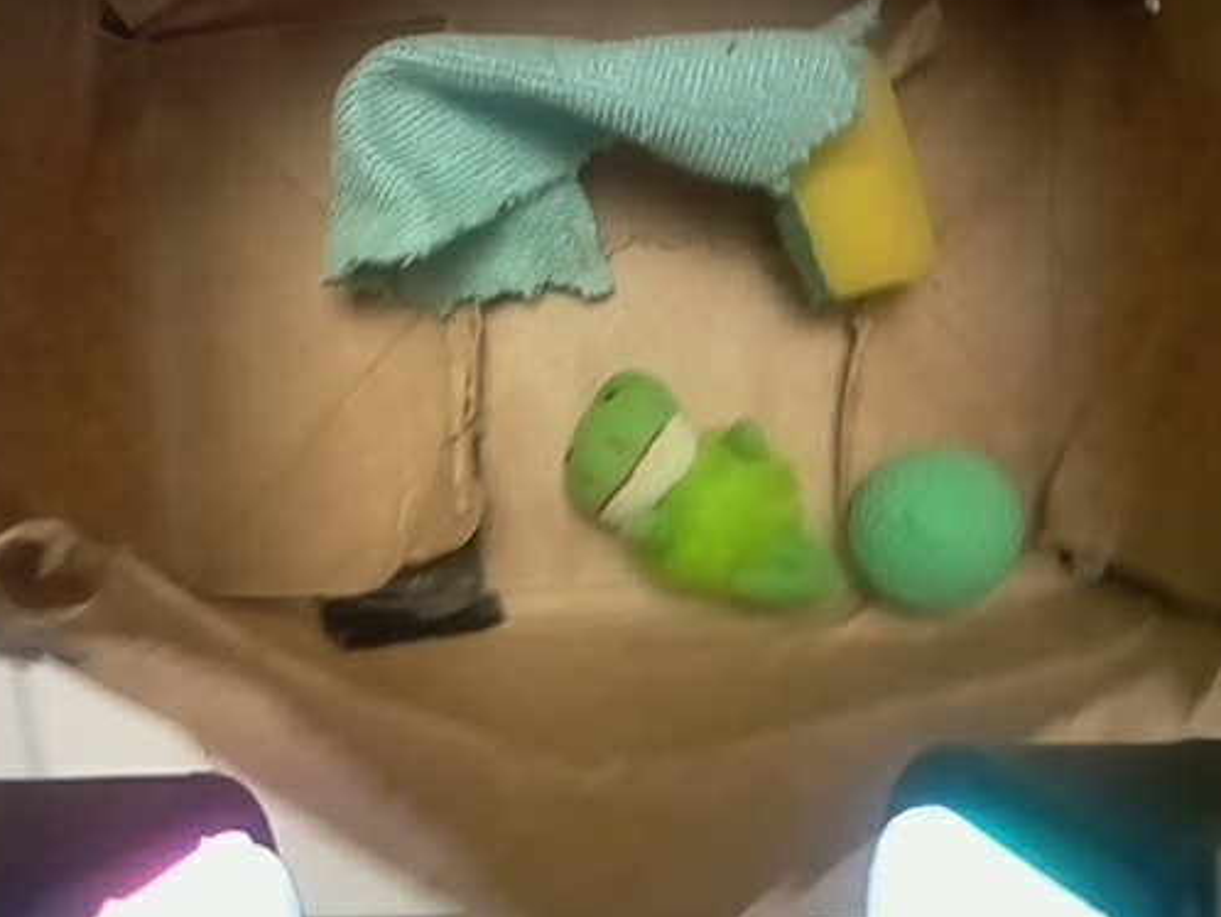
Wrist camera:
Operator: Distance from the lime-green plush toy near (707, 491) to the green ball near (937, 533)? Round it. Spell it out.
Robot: Six centimetres.
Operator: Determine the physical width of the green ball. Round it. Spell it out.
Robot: Four centimetres.
